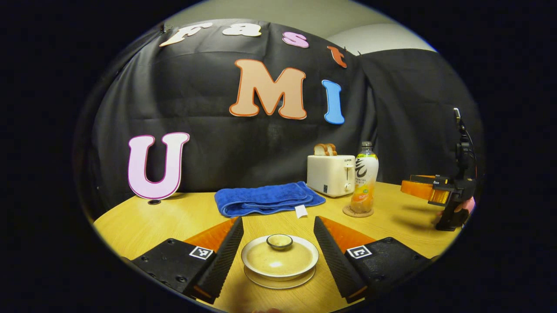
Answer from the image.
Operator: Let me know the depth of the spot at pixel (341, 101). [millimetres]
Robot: Estimated at 752 mm.
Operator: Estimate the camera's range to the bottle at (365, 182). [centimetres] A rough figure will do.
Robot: Around 31 cm.
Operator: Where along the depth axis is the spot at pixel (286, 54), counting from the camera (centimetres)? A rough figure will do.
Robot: I'd estimate 57 cm.
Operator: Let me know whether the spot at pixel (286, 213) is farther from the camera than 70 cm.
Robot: No.
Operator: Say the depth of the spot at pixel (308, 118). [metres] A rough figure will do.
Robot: Maybe 0.66 m.
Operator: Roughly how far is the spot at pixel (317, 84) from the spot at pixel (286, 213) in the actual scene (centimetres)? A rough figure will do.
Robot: 75 cm or so.
